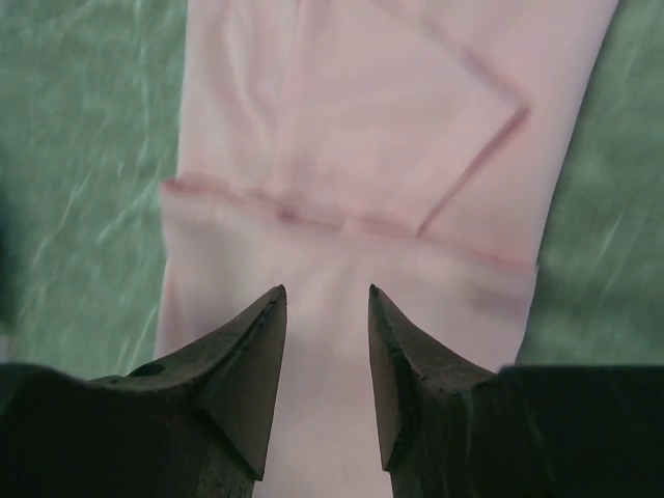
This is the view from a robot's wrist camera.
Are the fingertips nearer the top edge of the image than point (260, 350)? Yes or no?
Yes
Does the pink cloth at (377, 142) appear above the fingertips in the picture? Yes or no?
Yes
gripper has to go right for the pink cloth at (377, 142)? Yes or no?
Yes
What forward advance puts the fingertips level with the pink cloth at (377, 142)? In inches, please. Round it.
4 in
